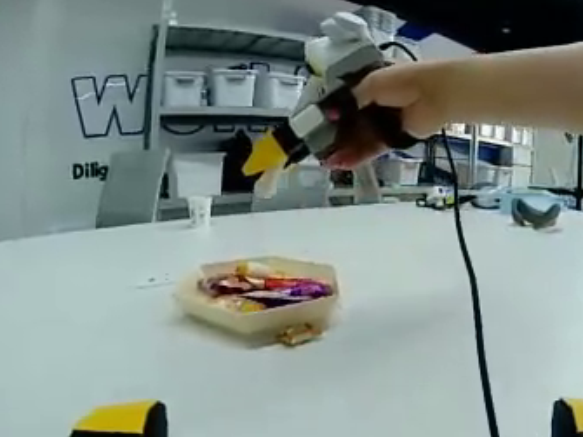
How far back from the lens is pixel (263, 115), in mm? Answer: 2359 mm
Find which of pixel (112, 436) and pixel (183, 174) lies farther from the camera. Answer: Pixel (183, 174)
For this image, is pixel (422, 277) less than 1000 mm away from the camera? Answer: Yep
